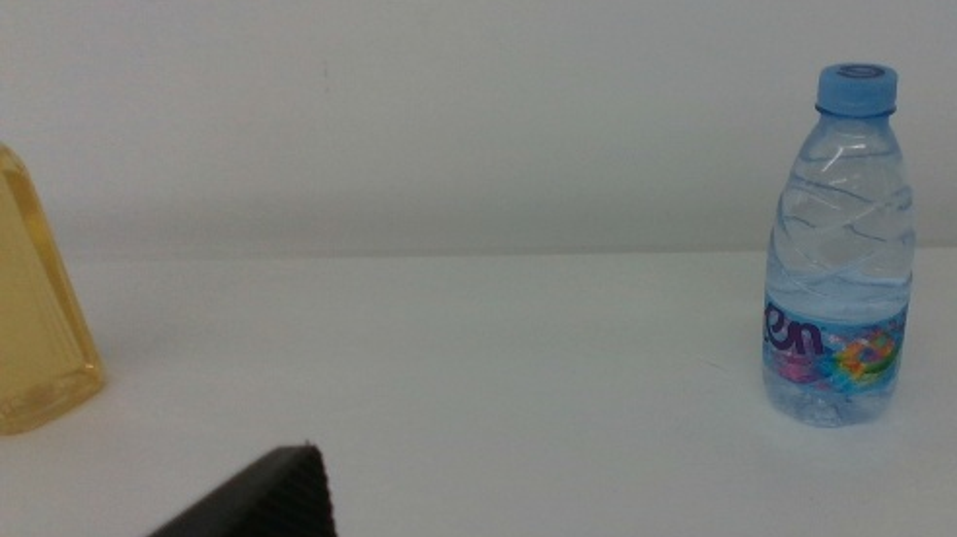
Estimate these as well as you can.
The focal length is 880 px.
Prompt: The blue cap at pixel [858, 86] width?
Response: Approximately 1.2 inches.

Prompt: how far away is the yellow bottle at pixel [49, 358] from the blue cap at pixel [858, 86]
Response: Approximately 16.4 inches.

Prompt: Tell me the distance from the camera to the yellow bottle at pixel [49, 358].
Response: Approximately 17.8 inches.

